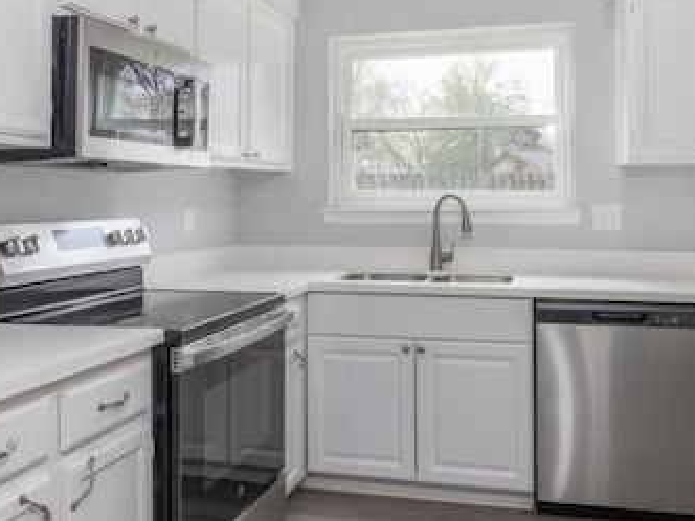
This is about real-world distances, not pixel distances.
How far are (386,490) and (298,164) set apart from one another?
1634mm

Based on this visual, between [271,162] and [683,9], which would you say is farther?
[271,162]

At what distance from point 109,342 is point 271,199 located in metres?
2.11

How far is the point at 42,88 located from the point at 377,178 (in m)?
2.03

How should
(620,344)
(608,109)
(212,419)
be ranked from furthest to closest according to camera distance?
1. (608,109)
2. (620,344)
3. (212,419)

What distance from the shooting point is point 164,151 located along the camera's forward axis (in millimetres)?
2422

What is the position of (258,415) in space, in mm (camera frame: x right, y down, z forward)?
(-285, 496, 2514)

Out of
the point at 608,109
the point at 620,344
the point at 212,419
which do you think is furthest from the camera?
the point at 608,109

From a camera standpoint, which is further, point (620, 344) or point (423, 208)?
point (423, 208)

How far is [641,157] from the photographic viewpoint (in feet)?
10.1

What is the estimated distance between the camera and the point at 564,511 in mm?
2980

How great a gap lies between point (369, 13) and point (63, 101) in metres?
2.02

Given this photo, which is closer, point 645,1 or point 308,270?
point 645,1

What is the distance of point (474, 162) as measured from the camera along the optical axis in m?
3.67

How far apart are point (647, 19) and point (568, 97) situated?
0.54 meters

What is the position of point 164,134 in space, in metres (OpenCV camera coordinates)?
(-0.58, -0.40, 2.43)

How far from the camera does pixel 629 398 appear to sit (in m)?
2.81

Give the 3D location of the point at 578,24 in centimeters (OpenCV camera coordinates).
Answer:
(107, -109, 340)

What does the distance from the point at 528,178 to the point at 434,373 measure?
113 cm

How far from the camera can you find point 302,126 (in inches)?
152

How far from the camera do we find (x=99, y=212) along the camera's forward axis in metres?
2.76

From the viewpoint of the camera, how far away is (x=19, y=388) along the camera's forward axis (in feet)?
4.98

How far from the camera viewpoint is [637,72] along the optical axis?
303 cm
